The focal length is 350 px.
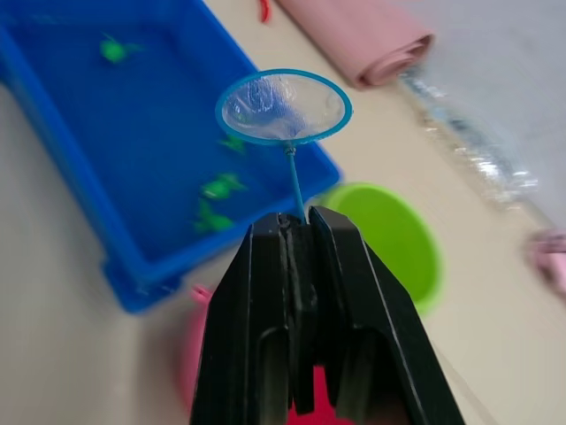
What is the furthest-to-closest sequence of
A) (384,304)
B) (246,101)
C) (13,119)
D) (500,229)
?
(500,229) → (13,119) → (246,101) → (384,304)

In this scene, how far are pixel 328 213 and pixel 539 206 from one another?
682 millimetres

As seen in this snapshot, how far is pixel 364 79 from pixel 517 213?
1.116 ft

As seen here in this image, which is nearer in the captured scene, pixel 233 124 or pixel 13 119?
pixel 233 124

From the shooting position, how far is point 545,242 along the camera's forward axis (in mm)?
541

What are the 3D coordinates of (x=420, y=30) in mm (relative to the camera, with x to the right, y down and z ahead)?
(233, -303, 587)

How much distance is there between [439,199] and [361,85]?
21.9 cm

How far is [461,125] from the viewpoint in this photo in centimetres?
62.6

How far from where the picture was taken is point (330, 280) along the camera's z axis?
0.212 feet

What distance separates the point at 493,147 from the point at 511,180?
0.216 feet

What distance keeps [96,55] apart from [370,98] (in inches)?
15.22

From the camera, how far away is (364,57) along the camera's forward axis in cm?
54.4

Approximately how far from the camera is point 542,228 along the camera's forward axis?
589 mm

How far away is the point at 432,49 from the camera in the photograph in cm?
61.2

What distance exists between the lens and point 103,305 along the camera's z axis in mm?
241

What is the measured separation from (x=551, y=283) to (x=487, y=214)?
0.129 metres

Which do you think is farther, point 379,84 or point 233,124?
point 379,84

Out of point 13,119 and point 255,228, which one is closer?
point 255,228

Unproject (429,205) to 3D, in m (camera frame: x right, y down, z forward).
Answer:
(0.202, -0.004, 0.480)

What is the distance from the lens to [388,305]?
2.41 inches

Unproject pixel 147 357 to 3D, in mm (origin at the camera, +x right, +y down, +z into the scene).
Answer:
(-94, 102, 236)

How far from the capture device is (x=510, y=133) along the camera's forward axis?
1.942 feet

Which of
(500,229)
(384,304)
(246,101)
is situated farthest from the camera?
(500,229)
